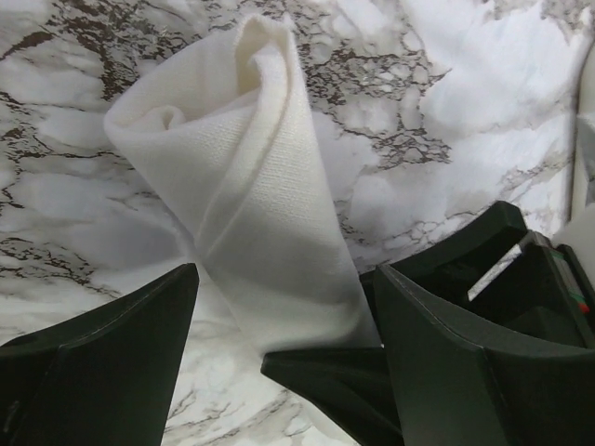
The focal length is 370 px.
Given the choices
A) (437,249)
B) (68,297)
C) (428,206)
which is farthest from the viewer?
(428,206)

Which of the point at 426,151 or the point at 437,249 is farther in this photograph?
the point at 426,151

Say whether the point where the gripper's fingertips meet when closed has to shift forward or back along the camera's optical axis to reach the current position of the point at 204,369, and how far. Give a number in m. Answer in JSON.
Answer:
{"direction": "forward", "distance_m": 0.048}

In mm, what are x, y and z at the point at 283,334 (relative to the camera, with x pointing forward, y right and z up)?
(166, -8, -49)

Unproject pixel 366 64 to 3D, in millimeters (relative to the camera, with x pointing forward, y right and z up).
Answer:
(166, 31, 75)

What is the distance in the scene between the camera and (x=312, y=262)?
14.3cm

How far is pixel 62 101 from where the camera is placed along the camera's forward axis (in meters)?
0.11

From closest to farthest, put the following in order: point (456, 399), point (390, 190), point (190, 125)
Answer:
1. point (456, 399)
2. point (190, 125)
3. point (390, 190)

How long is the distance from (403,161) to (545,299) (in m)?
0.11

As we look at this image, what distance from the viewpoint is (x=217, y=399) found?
21.4 centimetres

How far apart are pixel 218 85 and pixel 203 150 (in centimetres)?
2.5

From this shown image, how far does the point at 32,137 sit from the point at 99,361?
7.8 cm

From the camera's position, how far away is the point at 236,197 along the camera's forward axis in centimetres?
12.4

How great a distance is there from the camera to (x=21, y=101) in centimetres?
10.7

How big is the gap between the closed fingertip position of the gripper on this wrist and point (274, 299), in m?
0.01

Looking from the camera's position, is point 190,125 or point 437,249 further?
point 437,249

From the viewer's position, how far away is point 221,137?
11.4 centimetres

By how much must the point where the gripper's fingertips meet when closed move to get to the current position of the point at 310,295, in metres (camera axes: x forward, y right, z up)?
(0.004, 0.011, -0.010)

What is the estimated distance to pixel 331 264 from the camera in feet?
0.48

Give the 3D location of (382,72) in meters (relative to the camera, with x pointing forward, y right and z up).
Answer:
(0.172, 0.039, 0.074)

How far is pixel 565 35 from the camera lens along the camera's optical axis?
9.37 inches

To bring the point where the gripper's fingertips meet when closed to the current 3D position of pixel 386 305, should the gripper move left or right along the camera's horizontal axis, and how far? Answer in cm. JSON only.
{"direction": "right", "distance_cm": 3.8}

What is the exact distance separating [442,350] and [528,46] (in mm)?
227

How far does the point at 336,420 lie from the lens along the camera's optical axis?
0.543 feet

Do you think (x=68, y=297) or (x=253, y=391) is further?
(x=253, y=391)

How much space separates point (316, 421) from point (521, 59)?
0.924ft

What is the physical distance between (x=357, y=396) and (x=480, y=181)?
184mm
